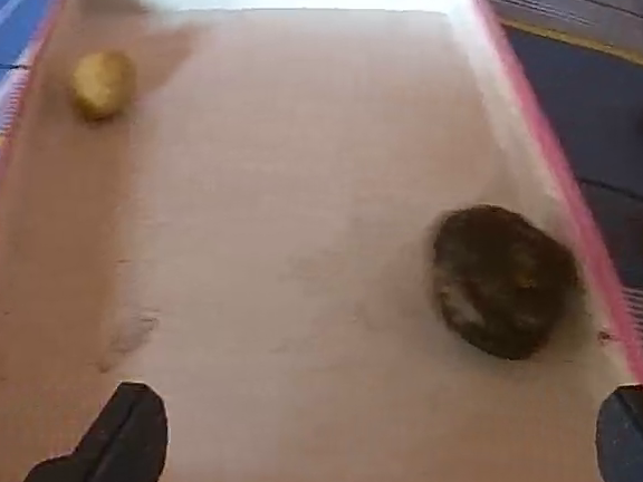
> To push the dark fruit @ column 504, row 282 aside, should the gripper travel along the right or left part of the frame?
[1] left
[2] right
[2]
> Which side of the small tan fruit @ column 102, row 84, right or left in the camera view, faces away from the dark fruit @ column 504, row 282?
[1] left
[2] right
[1]
